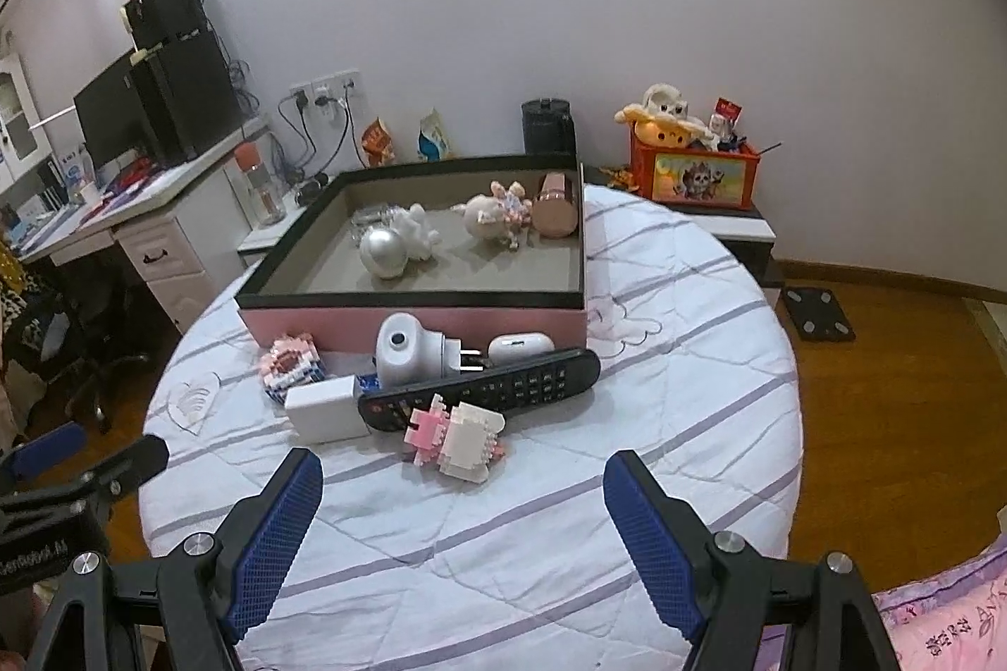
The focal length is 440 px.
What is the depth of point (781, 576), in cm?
6.0
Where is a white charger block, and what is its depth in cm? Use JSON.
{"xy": [325, 410], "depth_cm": 27.0}
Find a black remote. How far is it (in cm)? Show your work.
Pixel: (483, 389)
Edges: (363, 418), (600, 366)
Size in pixels = sqrt((600 - 363)**2 + (418 - 366)**2) = 243 px
Physical size ~ 15.2 cm
Distance = focal length * physical size / size in pixels = 440 * 15.2 / 243 = 27.5 cm
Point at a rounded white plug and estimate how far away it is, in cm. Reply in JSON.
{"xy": [406, 347], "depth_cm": 26.2}
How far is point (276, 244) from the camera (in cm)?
38.8
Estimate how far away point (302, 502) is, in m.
0.100
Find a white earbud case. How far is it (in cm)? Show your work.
Pixel: (522, 347)
Edges: (487, 352), (551, 340)
Size in pixels = sqrt((551 - 487)**2 + (352 - 340)**2) = 65 px
Physical size ~ 4.1 cm
Distance = focal length * physical size / size in pixels = 440 * 4.1 / 65 = 27.8 cm
